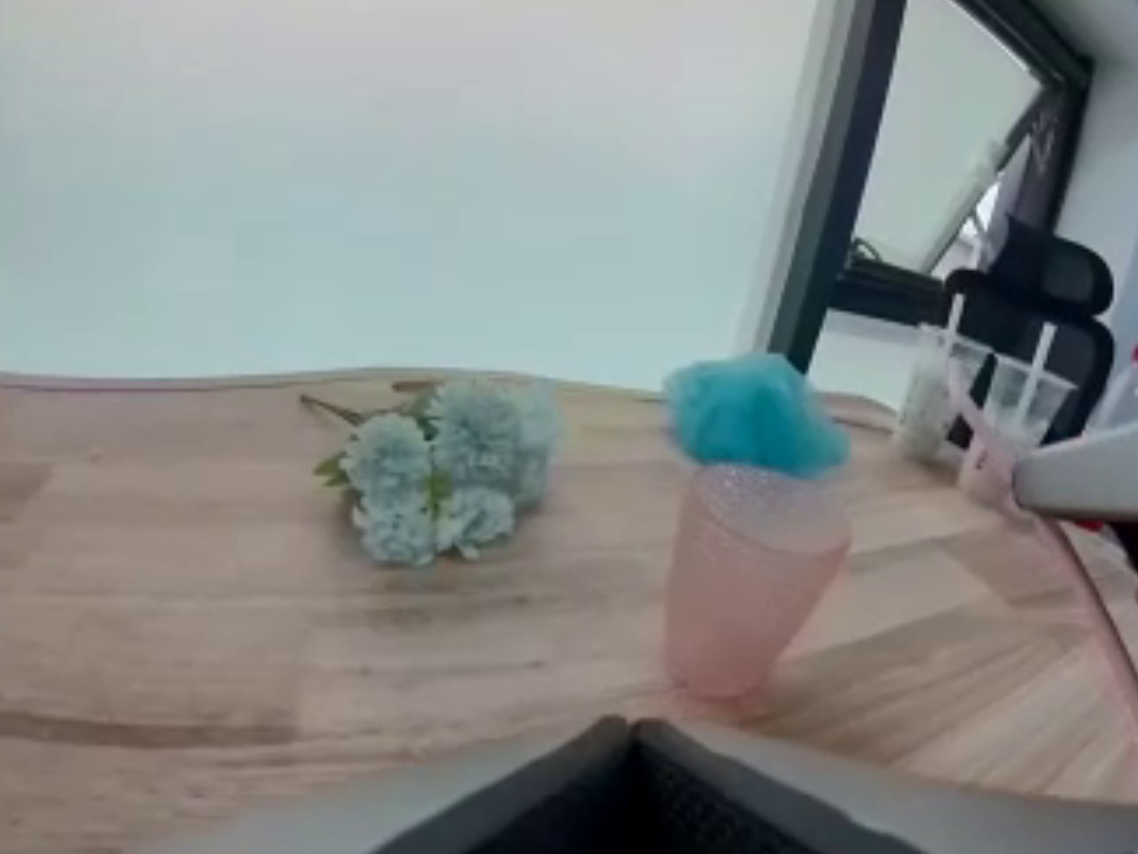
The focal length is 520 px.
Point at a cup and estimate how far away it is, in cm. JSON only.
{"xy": [751, 579], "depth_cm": 20.1}
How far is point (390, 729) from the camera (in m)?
0.187
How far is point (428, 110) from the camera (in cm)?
69.1
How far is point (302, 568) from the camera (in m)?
0.254
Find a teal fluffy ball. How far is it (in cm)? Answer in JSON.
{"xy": [751, 411], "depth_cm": 47.0}
